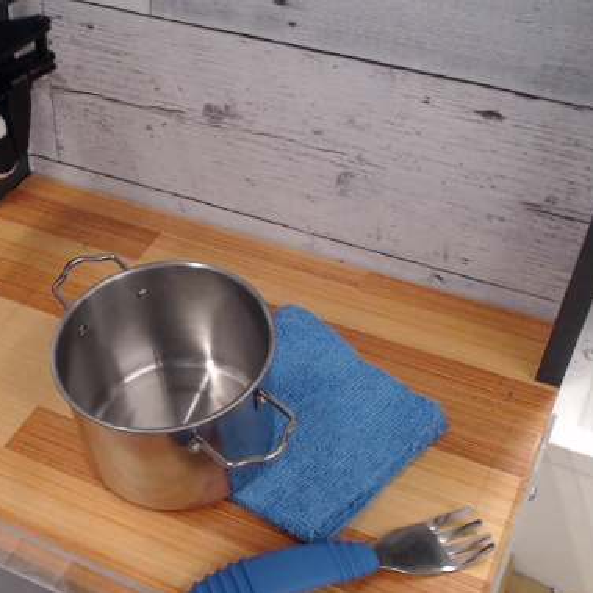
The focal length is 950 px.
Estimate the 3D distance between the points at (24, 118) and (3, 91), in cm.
2.0
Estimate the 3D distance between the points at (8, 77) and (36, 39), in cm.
2.6
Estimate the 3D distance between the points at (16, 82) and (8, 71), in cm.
0.7
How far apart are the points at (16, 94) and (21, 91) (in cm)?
0.3
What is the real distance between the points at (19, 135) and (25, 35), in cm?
5.3
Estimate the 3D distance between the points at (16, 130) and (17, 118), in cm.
0.8
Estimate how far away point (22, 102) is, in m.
0.49
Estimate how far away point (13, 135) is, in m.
0.51
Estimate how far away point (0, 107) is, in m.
0.51
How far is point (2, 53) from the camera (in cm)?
47.0
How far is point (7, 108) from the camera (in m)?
0.50
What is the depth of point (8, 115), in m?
0.50
